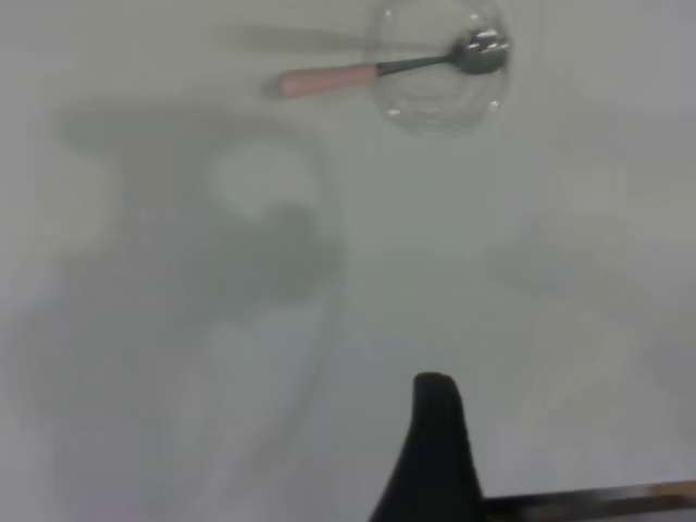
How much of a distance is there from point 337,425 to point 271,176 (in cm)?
16.2

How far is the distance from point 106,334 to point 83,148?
106 mm

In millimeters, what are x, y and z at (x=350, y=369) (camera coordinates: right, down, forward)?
(-3, 63, 420)

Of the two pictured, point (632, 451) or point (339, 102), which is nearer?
point (339, 102)

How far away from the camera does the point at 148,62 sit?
1.229 ft

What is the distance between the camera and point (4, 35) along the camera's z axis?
35.9 cm

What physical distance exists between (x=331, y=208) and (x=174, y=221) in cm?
9.2

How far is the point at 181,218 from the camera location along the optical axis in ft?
1.27

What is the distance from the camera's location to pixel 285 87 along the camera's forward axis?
366 mm

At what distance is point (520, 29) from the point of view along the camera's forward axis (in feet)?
1.35

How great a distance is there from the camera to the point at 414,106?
0.41m

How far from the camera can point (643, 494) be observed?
47.6cm

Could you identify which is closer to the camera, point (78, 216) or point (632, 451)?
point (78, 216)

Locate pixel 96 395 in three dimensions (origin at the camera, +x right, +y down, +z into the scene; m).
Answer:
(-0.150, 0.073, 0.389)

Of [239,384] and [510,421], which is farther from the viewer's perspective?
[510,421]

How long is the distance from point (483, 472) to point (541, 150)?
0.21 meters

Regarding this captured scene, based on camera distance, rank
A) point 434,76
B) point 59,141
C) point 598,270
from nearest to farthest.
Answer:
1. point 59,141
2. point 434,76
3. point 598,270

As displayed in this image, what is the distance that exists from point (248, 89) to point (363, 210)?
9.8 centimetres

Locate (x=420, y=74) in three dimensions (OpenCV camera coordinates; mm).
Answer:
(39, -118, 404)

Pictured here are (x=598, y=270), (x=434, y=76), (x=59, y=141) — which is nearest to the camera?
(x=59, y=141)

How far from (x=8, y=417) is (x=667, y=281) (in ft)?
1.38

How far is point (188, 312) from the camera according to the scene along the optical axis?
395 mm

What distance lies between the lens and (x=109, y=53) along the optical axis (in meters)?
0.37
